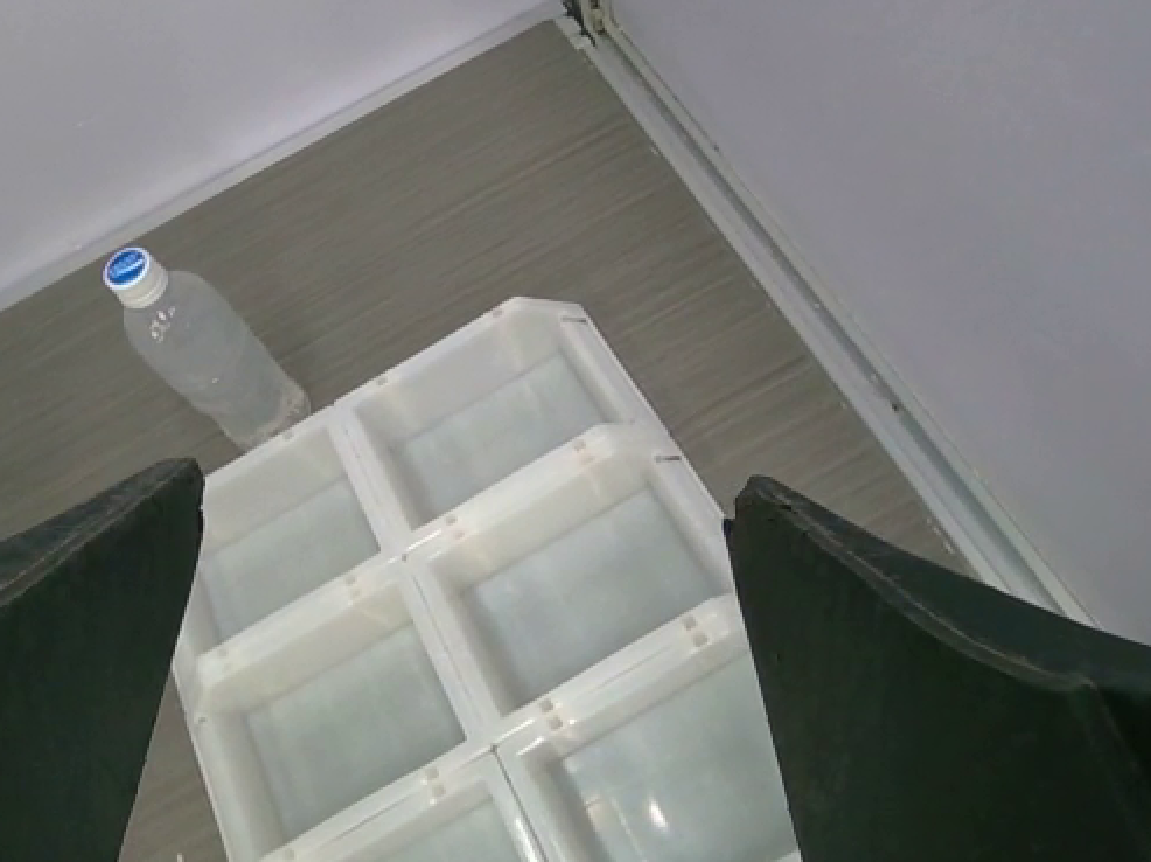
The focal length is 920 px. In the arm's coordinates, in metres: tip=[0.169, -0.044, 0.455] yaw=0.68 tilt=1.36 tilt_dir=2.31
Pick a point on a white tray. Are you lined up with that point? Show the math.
White tray: pixel (647, 779)
Spot straight below the gripper: (677, 754)
Offset right in the image ≈ -0.018 m
Offset up in the image ≈ -0.013 m
Image right, in the arm's axes = (cos(yaw), sin(yaw)) = (cos(0.68), sin(0.68)) = (0.778, 0.629)
Image up, in the arm's axes = (-sin(yaw), cos(yaw)) = (-0.629, 0.778)
Move = offset right × image right + offset up × image up = -0.018 × (0.778, 0.629) + (-0.013) × (-0.629, 0.778) = (-0.006, -0.021) m
New position = tip + move = (0.169, -0.044) + (-0.006, -0.021) = (0.163, -0.065) m
Distance to move = √((-0.006)² + (-0.021)²) = 0.022 m
Lined up (within 0.02 m)? 0.022 ≥ 0.02, so no
